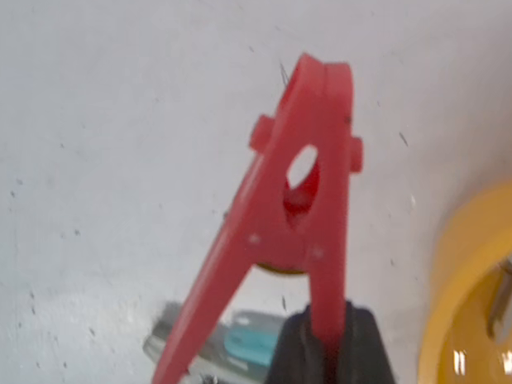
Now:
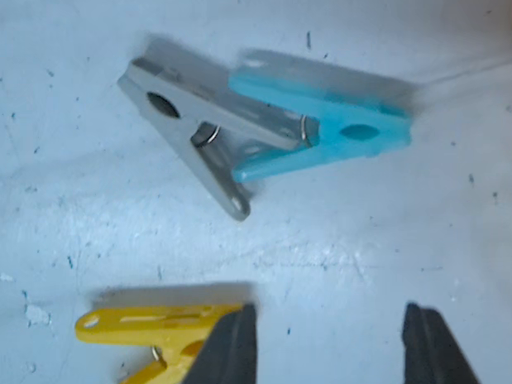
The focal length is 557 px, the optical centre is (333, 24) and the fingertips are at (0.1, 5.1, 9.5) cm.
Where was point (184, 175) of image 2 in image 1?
out of view
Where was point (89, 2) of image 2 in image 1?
[120, 279]
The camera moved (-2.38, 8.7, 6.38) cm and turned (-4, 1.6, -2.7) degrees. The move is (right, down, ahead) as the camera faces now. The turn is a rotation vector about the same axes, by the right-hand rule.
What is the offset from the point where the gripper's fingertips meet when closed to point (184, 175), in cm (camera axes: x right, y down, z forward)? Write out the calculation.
In image 1: out of view, so can't triangulate
Depth: about 18.3 cm
Right of the camera: about -4.9 cm
Down from the camera: about 4.6 cm
Offset = (right, down, depth) - fingertips = (-4.9, 4.6, 18.3) - (0.1, 5.1, 9.5) = (-5.0, -0.5, 8.8) cm
Between the fingers? no
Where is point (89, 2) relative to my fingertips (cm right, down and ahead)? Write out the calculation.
In image 1: (120, 279)
Lens distortion: small, but non-square pixels can throw off triangulation
Depth: about 17.7 cm
Right of the camera = (x - centre x) * depth / focal length = (89 - 333) * 17.7 / 557 = -7.8 cm
Down from the camera = (y - centre y) * depth / focal length = (2 - 24) * 17.7 / 557 = -0.7 cm
Offset = (right, down, depth) - fingertips = (-7.8, -0.7, 17.7) - (0.1, 5.1, 9.5) = (-7.9, -5.8, 8.2) cm
Between the fingers? no
